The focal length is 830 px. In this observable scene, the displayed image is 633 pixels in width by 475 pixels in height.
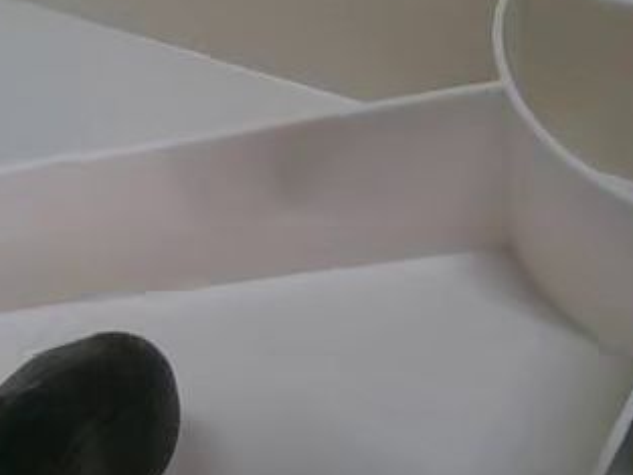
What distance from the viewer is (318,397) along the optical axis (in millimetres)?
116

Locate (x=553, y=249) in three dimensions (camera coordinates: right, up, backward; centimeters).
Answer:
(3.3, -0.2, -11.4)

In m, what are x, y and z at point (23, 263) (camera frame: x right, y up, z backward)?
(-0.049, -0.005, -0.139)

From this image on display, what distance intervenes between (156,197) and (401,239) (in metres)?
0.038

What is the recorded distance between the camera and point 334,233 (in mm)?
126

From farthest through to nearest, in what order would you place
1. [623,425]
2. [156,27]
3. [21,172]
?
[156,27]
[21,172]
[623,425]

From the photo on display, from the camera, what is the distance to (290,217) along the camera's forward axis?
0.413 ft

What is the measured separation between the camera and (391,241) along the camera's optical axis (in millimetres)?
126

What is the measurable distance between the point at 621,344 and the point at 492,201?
0.027 metres

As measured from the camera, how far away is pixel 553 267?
0.115 metres

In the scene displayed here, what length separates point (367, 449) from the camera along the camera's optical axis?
4.30 inches

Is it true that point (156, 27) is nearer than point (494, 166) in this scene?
No

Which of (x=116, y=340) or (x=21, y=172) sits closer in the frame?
(x=116, y=340)

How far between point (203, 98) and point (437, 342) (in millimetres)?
79

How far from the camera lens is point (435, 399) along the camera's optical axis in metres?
0.112

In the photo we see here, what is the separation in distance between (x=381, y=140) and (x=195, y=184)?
0.029 metres

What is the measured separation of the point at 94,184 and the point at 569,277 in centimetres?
7.2

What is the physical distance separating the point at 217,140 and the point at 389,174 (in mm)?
25

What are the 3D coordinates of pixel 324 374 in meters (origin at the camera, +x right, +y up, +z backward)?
(0.001, -0.020, -0.119)

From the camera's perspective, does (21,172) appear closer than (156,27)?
Yes

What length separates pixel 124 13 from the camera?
187 millimetres

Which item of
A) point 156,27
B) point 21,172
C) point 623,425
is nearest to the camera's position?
point 623,425

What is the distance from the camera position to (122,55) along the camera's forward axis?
0.609 ft
